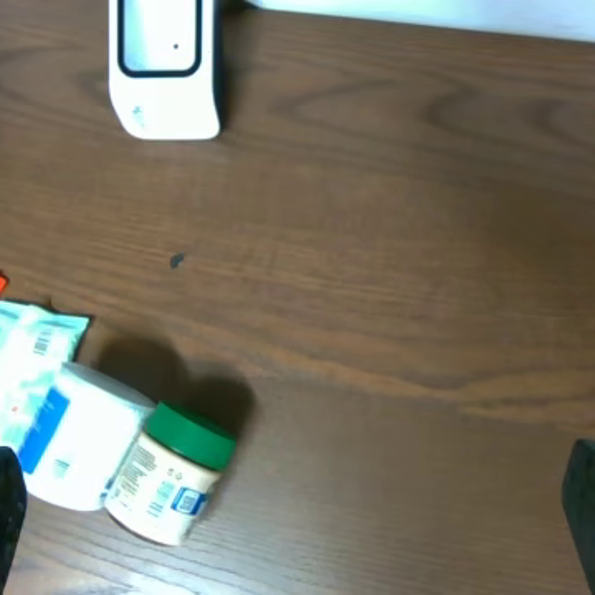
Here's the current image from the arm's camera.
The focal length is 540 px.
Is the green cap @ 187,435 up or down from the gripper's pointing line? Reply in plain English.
For pointing at the green cap @ 187,435, the required vertical shift in gripper coordinates is down.

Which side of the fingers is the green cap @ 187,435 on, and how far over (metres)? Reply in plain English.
Measured sideways from the fingers, the position of the green cap @ 187,435 is 0.068 m left.

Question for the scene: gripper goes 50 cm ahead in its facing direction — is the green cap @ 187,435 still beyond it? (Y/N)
N

